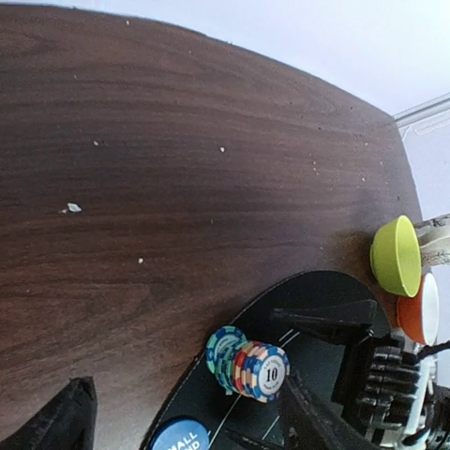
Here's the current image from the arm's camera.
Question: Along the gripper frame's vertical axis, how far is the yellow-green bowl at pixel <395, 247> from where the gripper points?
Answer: Shift 0.067 m down.

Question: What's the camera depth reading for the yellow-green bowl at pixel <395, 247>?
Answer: Roughly 0.330 m from the viewpoint.

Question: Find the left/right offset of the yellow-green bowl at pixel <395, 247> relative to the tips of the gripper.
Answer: Around 0.256 m to the right.

